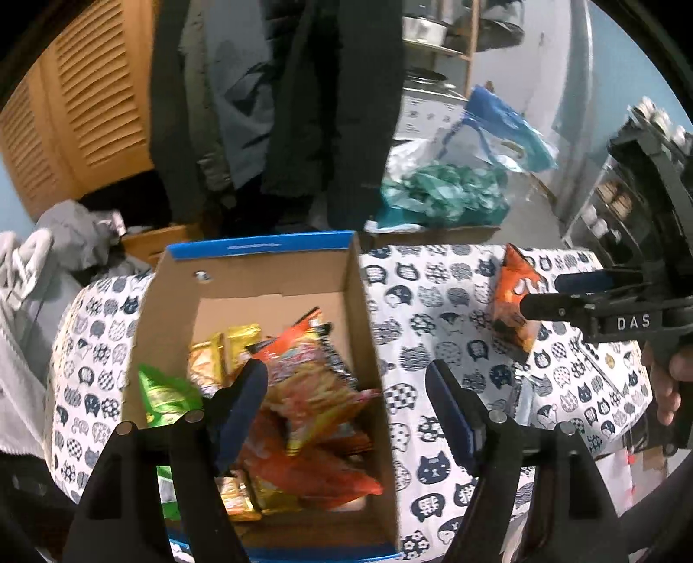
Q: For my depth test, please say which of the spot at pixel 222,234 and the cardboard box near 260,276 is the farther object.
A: the spot at pixel 222,234
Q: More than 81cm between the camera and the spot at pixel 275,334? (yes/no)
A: no
